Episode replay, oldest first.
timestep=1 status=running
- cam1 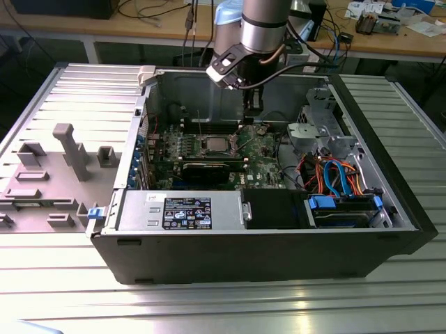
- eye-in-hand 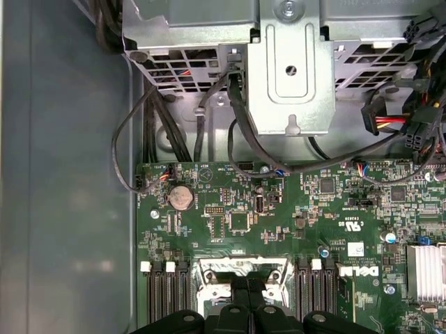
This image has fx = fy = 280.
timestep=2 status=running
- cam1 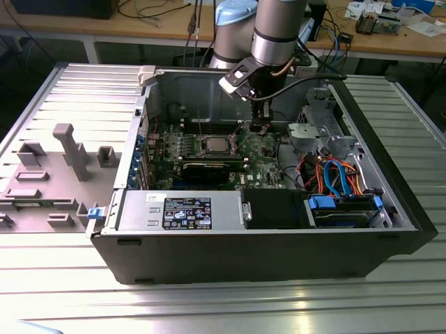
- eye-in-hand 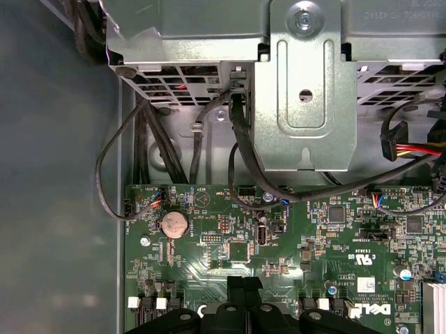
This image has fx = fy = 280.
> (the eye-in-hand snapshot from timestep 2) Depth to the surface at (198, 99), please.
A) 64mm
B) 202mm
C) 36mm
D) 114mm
B)
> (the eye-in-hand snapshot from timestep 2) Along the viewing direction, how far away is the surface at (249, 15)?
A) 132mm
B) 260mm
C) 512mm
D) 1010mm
A)
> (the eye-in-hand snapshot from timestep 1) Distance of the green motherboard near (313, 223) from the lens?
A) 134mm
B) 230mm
B)
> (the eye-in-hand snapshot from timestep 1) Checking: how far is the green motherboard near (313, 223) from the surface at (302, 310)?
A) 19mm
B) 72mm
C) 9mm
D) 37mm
B)
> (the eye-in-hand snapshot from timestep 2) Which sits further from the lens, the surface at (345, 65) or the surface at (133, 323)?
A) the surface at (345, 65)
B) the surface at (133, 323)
B)
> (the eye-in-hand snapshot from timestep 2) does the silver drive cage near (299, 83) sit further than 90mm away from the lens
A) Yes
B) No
A)
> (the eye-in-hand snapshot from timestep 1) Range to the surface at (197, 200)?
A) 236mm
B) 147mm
A)
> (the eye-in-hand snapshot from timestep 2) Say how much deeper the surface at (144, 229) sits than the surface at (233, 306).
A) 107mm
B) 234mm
A)
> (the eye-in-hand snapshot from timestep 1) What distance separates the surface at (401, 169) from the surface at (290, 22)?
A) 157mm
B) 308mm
A)
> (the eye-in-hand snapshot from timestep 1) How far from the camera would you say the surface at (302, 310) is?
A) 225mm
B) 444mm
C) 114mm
A)
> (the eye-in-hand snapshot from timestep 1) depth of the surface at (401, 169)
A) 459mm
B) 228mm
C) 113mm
B)
